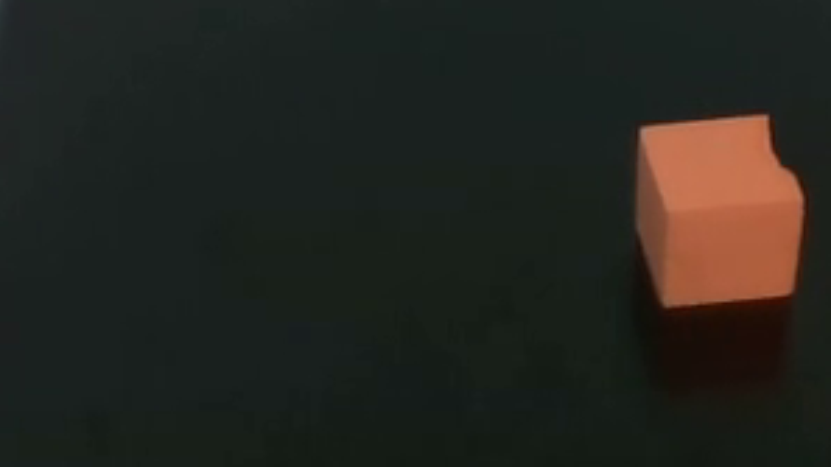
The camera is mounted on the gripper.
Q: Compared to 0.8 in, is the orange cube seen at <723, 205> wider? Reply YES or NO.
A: YES.
